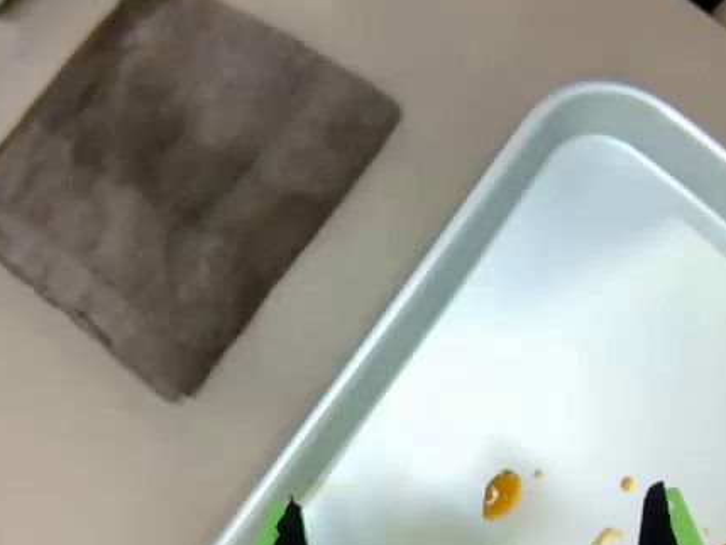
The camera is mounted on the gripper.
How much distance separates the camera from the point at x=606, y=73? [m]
0.28
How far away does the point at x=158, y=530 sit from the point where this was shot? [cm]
23
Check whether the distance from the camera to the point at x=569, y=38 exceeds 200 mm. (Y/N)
Y
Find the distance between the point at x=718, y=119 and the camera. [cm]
28
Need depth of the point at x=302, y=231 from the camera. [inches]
10
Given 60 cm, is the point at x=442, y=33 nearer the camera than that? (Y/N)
Y
